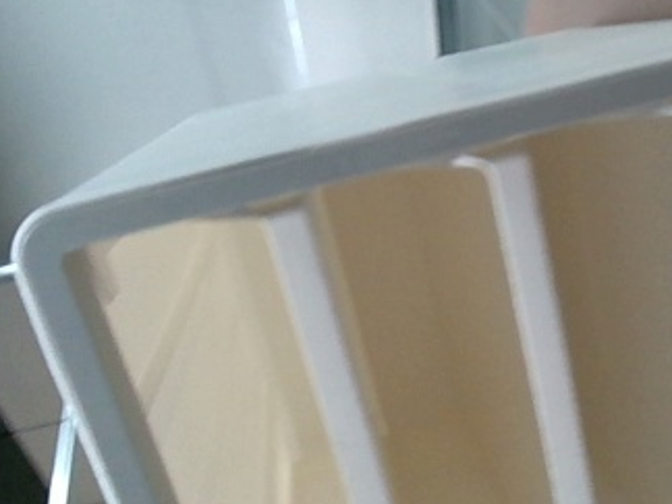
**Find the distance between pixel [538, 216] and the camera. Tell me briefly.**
0.237 m from the camera.

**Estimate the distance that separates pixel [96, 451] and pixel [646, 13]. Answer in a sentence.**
That's roughly 0.391 m.

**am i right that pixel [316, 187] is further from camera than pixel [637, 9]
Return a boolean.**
false

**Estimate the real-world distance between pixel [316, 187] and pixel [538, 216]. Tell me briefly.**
Best guess: 0.067 m.

